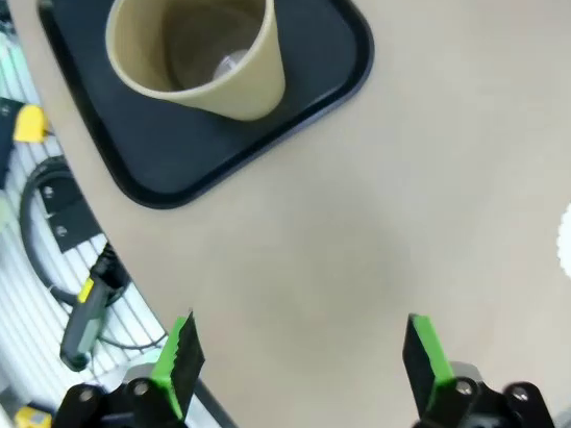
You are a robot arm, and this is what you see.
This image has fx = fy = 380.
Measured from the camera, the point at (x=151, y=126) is 0.326 metres away.
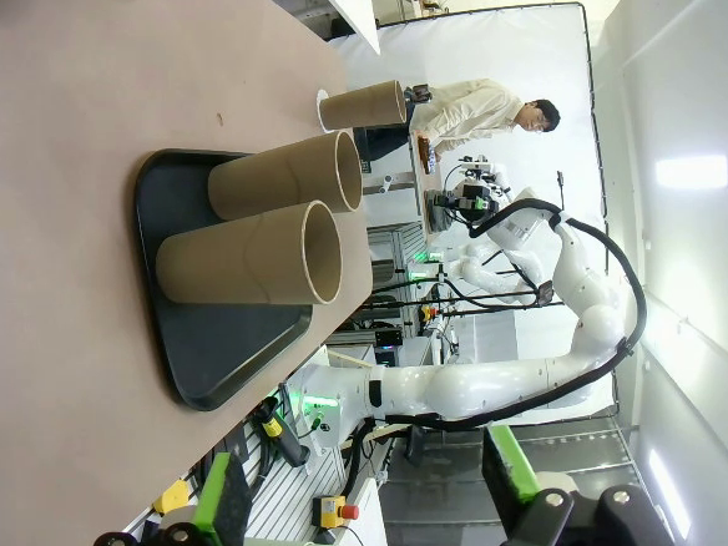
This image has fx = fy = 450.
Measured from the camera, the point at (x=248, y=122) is 0.588 metres away.
